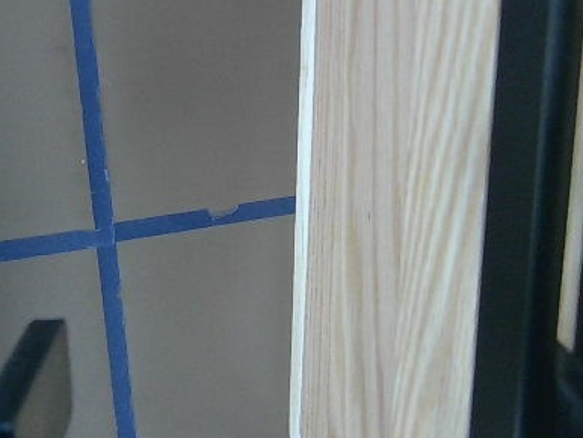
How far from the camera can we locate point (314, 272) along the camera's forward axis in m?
0.363

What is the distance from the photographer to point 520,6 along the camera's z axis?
11.8 cm

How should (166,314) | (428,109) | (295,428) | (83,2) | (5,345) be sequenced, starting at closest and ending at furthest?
1. (428,109)
2. (83,2)
3. (5,345)
4. (166,314)
5. (295,428)

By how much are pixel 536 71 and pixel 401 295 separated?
17.7cm

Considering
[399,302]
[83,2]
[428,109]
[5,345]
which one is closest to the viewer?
[428,109]

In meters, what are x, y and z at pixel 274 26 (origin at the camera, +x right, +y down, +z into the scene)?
(-0.009, -0.098, 0.353)

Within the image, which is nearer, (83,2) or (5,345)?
(83,2)

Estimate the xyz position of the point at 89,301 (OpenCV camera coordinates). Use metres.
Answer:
(-0.100, 0.041, 0.347)

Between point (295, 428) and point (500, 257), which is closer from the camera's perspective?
point (500, 257)

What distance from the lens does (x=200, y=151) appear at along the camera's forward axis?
35.3 cm

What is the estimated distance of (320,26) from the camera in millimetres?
334

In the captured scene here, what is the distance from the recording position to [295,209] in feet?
1.247

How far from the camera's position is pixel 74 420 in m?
0.358

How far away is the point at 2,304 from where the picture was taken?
330mm

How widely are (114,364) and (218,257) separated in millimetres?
76

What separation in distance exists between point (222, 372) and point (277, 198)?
0.321ft

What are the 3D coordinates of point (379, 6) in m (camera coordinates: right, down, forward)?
(0.036, -0.085, 0.283)

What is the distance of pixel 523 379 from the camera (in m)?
0.131

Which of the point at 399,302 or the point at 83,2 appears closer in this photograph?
the point at 399,302

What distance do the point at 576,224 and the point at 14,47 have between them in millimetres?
250

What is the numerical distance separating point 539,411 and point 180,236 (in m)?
0.253

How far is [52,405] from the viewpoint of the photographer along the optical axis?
13.0 centimetres

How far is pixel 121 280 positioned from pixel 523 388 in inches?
9.97
